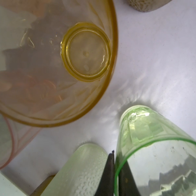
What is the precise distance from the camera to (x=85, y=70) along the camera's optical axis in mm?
143

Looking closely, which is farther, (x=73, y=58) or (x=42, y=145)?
(x=42, y=145)

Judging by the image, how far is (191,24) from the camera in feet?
0.34

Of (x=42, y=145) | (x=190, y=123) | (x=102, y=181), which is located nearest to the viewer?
(x=102, y=181)

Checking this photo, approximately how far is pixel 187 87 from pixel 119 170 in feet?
0.40

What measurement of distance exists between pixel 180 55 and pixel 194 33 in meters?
0.02

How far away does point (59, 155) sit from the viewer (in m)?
0.20

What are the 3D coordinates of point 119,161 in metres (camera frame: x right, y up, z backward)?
(0.016, -0.042, -0.077)

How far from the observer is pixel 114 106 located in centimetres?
15.0

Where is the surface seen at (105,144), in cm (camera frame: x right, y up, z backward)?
(1.3, -6.6, -17.0)

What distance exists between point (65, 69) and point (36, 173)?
0.18m

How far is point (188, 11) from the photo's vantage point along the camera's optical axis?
0.10 meters

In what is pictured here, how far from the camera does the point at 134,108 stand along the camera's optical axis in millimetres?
142

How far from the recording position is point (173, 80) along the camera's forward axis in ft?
0.40

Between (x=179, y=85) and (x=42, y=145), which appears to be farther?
(x=42, y=145)

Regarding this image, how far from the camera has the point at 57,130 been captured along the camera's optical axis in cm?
18.2

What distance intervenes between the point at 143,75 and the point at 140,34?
44 mm
